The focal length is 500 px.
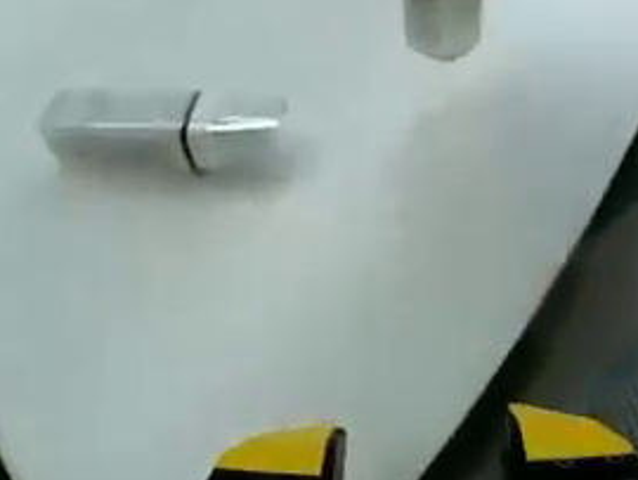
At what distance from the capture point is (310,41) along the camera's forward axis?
0.266 m

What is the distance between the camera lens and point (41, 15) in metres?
0.315

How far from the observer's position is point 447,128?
0.737ft

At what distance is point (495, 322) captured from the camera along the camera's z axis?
0.173m

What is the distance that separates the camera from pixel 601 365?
16.4cm

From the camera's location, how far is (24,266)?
0.200 m

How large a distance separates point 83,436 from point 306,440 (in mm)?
107

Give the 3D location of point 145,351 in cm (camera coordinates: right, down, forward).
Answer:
(-6.6, 4.2, 17.8)

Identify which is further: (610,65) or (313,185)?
(610,65)

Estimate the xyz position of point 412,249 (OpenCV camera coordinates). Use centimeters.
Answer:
(3.6, 0.4, 19.2)

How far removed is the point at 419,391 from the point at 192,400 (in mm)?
79

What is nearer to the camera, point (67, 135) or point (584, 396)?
point (584, 396)

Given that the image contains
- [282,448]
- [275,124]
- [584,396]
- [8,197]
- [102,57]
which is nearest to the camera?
[282,448]

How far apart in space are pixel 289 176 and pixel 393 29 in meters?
0.120

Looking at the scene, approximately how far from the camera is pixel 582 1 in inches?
11.16

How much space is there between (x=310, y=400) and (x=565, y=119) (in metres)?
0.180

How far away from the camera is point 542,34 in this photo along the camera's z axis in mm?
263

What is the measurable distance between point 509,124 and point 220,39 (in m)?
0.169

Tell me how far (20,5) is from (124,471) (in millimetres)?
364

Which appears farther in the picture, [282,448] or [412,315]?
[412,315]

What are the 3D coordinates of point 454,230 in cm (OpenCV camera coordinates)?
(5.4, -0.3, 19.5)

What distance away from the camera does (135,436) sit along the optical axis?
16.1cm

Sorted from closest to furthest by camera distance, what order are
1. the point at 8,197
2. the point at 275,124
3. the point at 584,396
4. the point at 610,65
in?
the point at 584,396 → the point at 275,124 → the point at 8,197 → the point at 610,65
